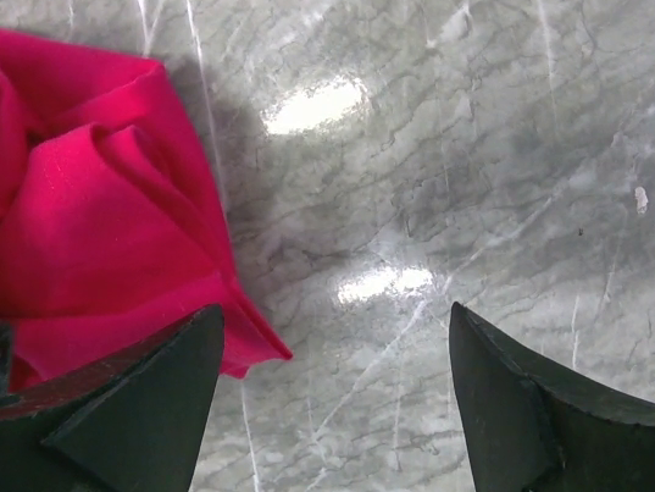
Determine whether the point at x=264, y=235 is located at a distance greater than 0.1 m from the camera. Yes
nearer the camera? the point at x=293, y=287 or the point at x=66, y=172 The point at x=66, y=172
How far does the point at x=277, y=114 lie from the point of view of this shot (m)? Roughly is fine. Roughly 0.18 m
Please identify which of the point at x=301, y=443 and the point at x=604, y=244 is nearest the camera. The point at x=604, y=244
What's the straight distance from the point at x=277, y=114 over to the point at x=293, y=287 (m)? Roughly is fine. Roughly 0.07 m
